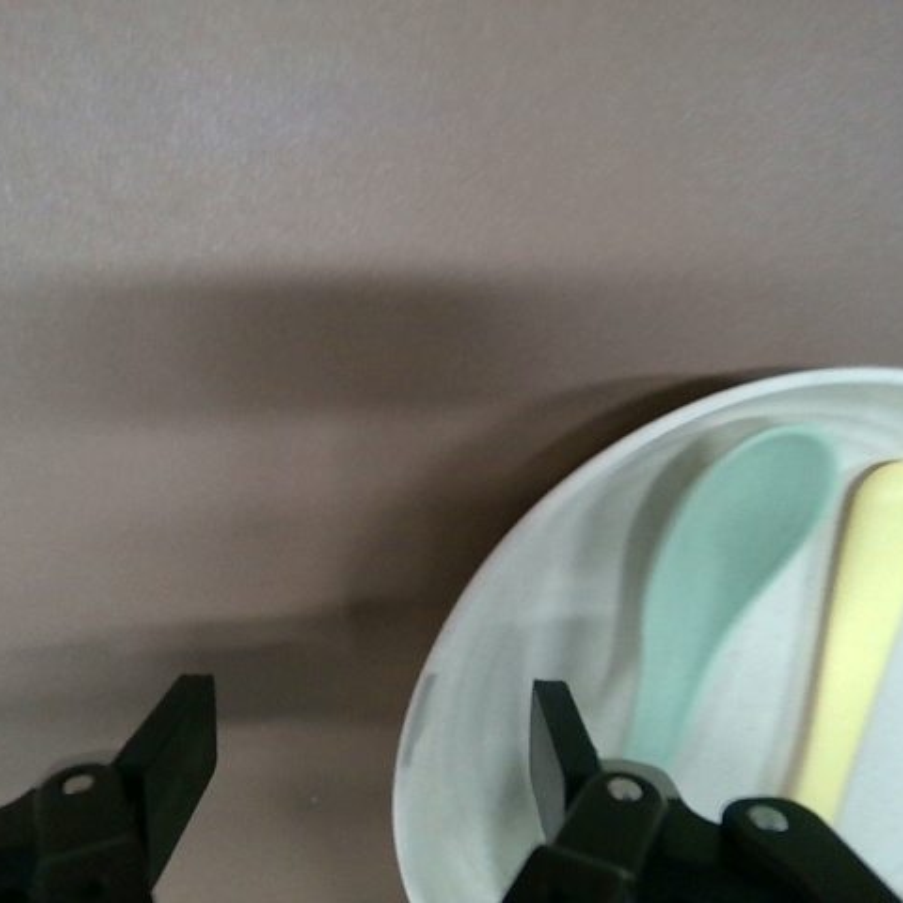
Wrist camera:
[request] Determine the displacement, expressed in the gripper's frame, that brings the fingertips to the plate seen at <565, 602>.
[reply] Right: 0.048 m, up: 0.024 m, forward: 0.024 m
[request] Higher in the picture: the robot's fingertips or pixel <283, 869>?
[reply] The robot's fingertips
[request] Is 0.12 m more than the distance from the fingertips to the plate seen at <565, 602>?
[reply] Yep
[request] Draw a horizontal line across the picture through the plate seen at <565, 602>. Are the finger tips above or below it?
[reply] Below
